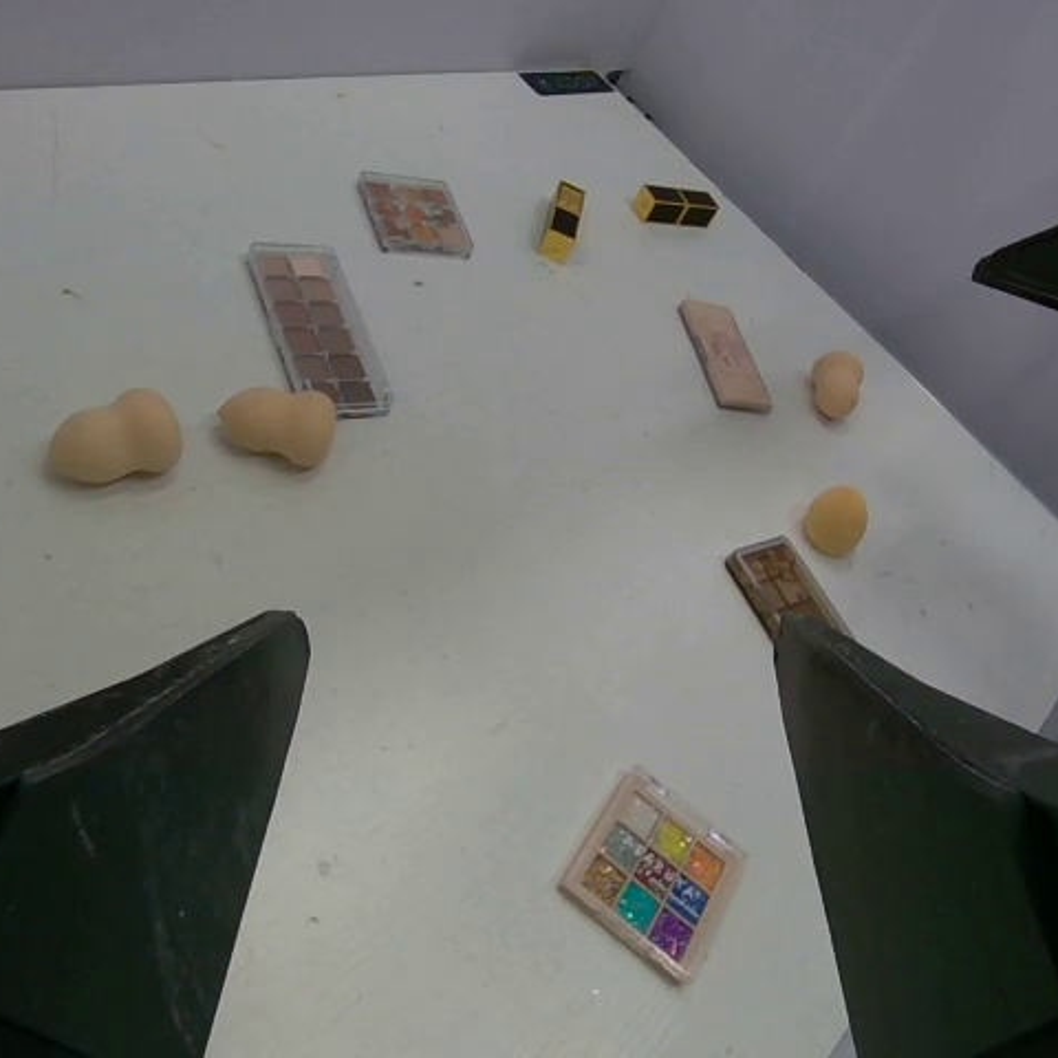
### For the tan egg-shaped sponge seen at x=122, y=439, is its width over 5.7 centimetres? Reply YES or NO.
NO

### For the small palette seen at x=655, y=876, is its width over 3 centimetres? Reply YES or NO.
YES

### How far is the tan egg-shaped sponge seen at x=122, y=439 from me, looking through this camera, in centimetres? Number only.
38.6

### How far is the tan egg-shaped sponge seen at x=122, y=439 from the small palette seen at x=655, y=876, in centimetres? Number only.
31.3

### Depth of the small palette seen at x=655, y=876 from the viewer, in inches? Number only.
15.7

